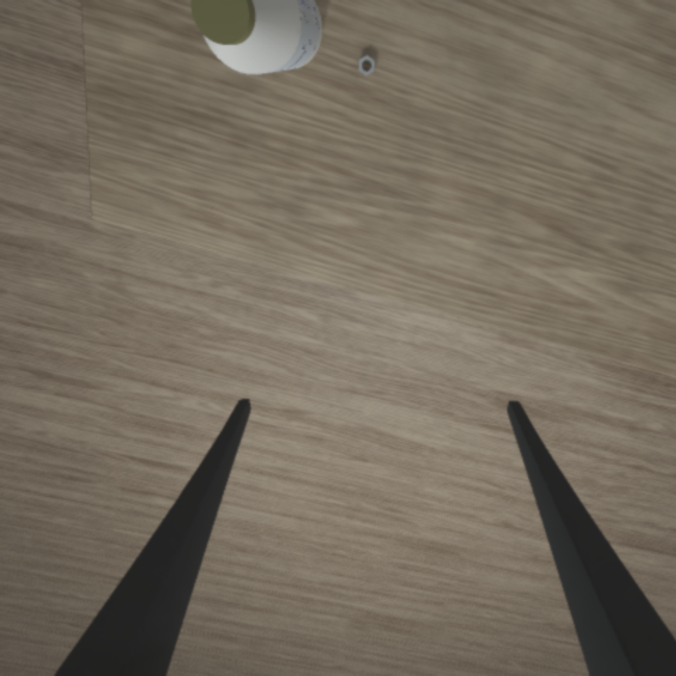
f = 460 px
> Estimate how far the bottle at pixel <261, 33> sits to the left or right of the gripper tips.
0.068 metres to the left
> Is my end effector aligned on the nut at pixel <361, 68> inside 0.05 metres?
no
> After a 0.8 metres push forward along its pointing axis, is the end effector still shy of the nut at pixel <361, 68>?
no
> Lateral offset direction of point <348, 75> relative to the TCP: left or right?
left
